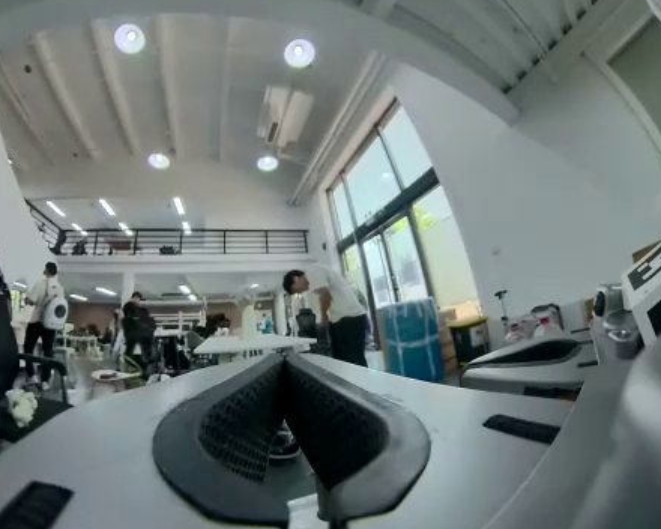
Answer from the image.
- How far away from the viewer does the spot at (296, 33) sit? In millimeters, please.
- 2680 mm
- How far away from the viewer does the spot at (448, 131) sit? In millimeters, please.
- 2791 mm
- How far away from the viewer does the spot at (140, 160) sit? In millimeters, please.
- 4513 mm
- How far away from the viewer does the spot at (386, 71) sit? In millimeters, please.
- 3452 mm
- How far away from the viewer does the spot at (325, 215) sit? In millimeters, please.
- 6189 mm
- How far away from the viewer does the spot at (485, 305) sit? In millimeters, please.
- 2538 mm
